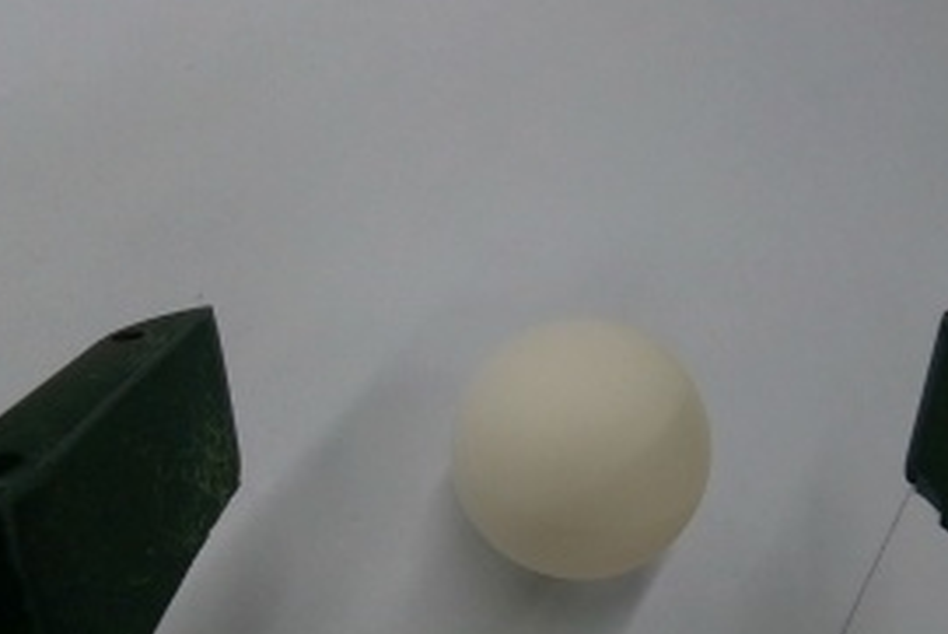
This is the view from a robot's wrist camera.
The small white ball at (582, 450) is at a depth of 10.0 centimeters.
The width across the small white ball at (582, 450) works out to 3.7 centimeters.
